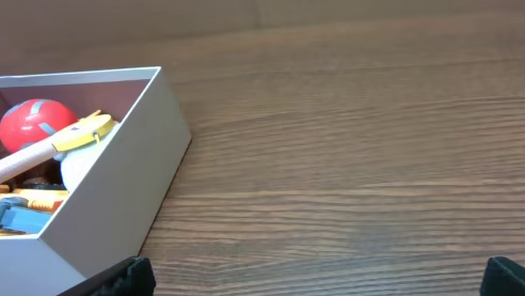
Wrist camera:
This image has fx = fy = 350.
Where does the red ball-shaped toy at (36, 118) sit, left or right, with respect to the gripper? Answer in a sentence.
Horizontally, the red ball-shaped toy at (36, 118) is offset from the gripper to the left.
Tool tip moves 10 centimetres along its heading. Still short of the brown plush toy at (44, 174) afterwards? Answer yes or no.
Yes
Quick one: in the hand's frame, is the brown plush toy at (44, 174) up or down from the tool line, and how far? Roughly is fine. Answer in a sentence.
The up/down move of the end effector in its own frame that lines it up with the brown plush toy at (44, 174) is 7 centimetres down.
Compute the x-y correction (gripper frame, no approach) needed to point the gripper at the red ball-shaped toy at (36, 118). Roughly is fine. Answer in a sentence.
In the gripper frame, pointing the fingers straight at the red ball-shaped toy at (36, 118) calls for a shift of 24 centimetres to the left and 3 centimetres down.
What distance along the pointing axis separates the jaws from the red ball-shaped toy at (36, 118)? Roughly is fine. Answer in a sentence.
Moving straight along its axis, the tool tip reaches the level of the red ball-shaped toy at (36, 118) after 21 centimetres.
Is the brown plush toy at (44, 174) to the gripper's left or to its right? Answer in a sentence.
With respect to the fingers, the brown plush toy at (44, 174) is located on the left.
